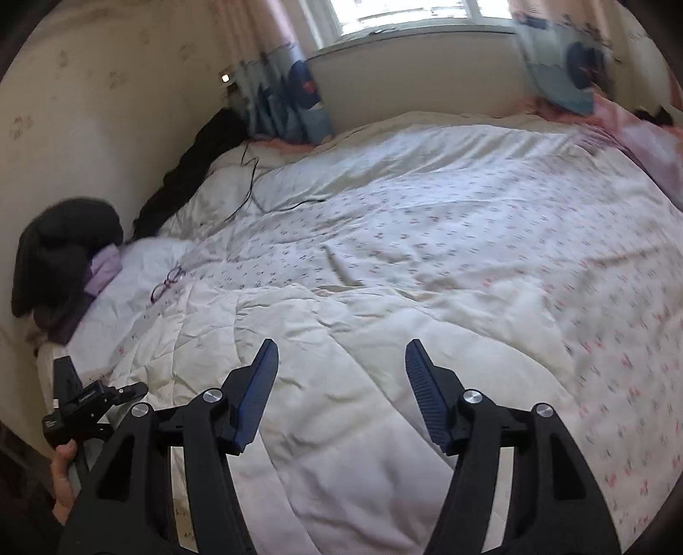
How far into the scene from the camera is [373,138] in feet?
2.717

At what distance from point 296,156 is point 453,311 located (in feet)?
2.916

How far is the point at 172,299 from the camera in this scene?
0.510m

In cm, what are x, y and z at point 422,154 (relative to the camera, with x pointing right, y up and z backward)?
(22.9, 33.8, -63.9)

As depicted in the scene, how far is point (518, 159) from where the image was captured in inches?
19.80

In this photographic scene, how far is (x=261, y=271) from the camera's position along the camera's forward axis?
519 mm

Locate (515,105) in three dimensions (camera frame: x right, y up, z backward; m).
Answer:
(0.731, 0.716, -0.726)

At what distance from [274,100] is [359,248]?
853mm

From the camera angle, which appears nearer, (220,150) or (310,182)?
(310,182)

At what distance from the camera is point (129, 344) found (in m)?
0.402

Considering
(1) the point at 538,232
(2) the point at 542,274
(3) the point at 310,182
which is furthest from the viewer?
(3) the point at 310,182

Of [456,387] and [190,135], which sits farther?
[190,135]

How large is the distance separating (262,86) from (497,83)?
37.90 inches

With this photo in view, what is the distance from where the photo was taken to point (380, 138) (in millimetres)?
808

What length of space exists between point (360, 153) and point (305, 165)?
191 millimetres

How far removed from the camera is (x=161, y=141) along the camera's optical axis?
903 mm

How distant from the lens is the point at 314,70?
829mm
